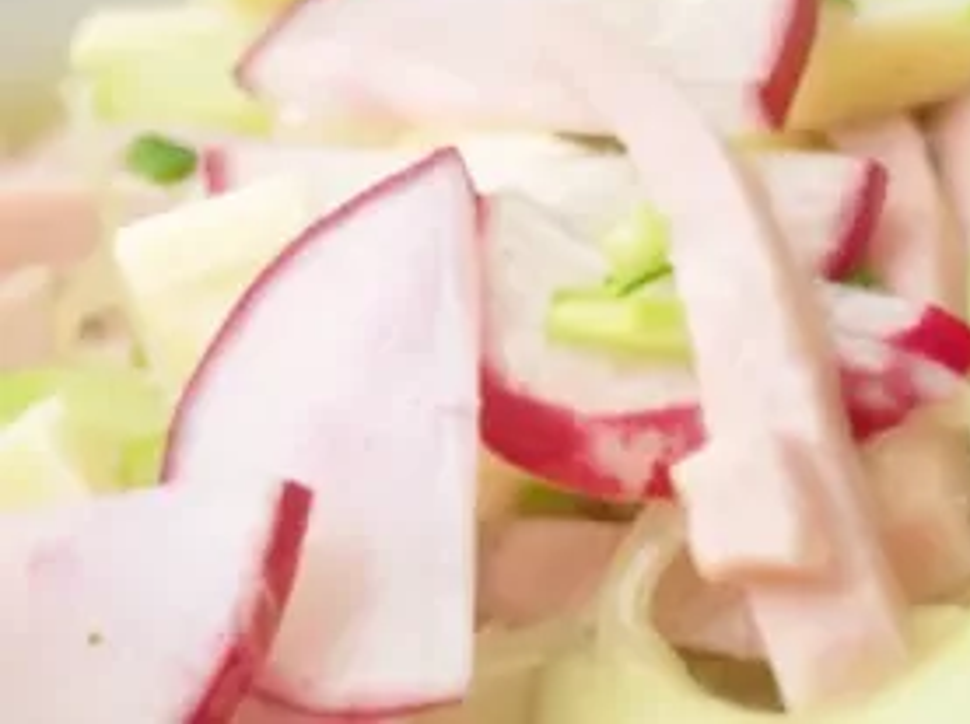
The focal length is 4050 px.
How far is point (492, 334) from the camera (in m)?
0.21
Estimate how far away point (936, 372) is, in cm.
20.7
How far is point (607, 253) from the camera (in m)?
0.21
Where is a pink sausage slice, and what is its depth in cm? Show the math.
Location: (754, 368)
Endpoints: (579, 26), (866, 683)
Apparent size = sqrt((866 - 579)^2 + (683 - 26)^2) = 717 px
Real size ≈ 3.6 cm
Depth = focal length * real size / apparent size = 4050 * 3.6 / 717 = 20.3 cm
